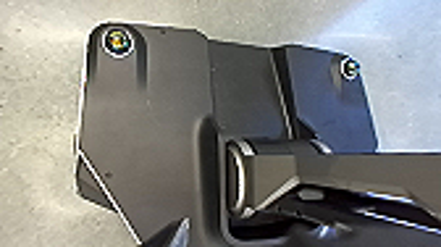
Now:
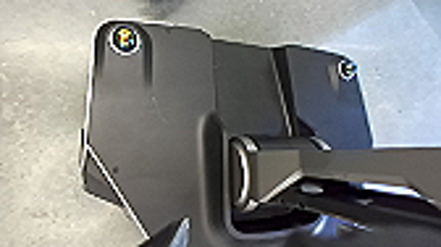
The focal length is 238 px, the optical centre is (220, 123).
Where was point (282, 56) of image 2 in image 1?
[281, 56]
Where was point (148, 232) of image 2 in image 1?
[140, 237]
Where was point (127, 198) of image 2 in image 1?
[119, 203]
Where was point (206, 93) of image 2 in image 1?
[202, 95]
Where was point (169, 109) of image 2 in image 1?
[164, 112]
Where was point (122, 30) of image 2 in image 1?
[114, 32]
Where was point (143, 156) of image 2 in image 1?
[136, 161]
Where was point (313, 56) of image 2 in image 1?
[315, 56]
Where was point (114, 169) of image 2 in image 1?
[106, 174]
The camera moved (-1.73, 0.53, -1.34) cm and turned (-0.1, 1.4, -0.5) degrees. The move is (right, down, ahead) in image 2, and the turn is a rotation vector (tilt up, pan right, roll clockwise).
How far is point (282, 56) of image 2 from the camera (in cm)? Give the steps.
Match in image 1: (281, 56)
Lens distortion: small
Corrected for the turn = (281, 56) rotated by (0.1, -1.4, 0.5) degrees = (275, 56)
Parallax in x = 275 - 282 = -7 px, too small to triangulate
Estimated depth: about 59.9 cm
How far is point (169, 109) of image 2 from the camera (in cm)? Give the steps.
Match in image 1: (164, 112)
Lens distortion: small
Corrected for the turn = (164, 112) rotated by (0.1, -1.4, 0.5) degrees = (158, 111)
Parallax in x = 158 - 169 = -11 px
Pixels from centre = 158 - 220 = -62 px
Depth = (focal length * move right - pixels from centre * move ahead) / parallax = (238 * (-1.73) - (-62) * (-1.34)) / (-11) = (-411.74 - 83.08) / (-11) = -494.82 / (-11) = 45.0 cm
